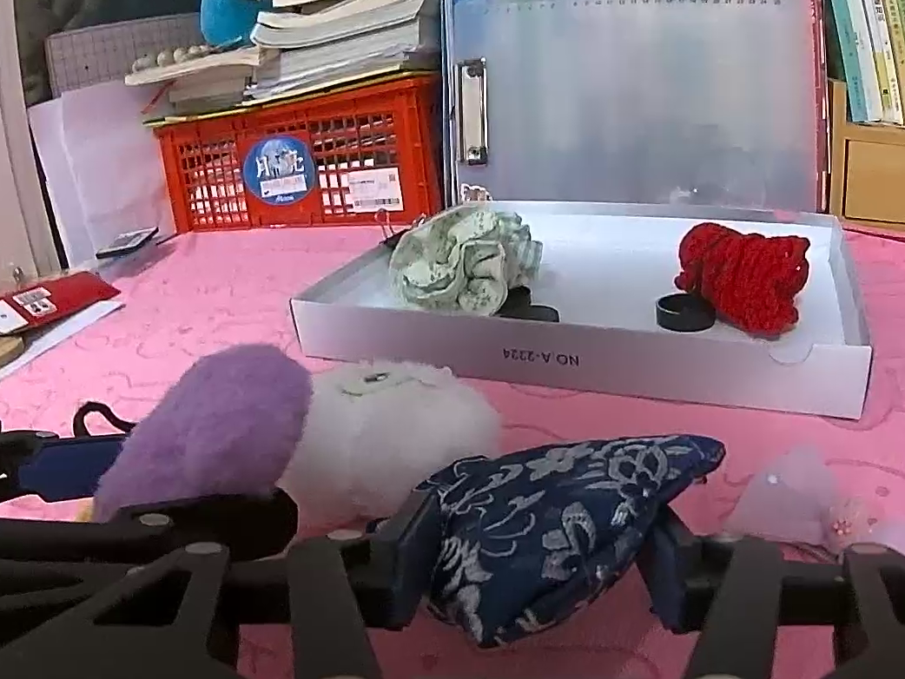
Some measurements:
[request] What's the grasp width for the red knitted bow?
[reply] A grasp on the red knitted bow requires a jaw opening of about 49 millimeters.
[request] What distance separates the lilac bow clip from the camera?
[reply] The distance between the lens and the lilac bow clip is 197 millimeters.
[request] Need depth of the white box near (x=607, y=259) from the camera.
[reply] The white box near (x=607, y=259) lies at roughly 457 millimeters from the camera.
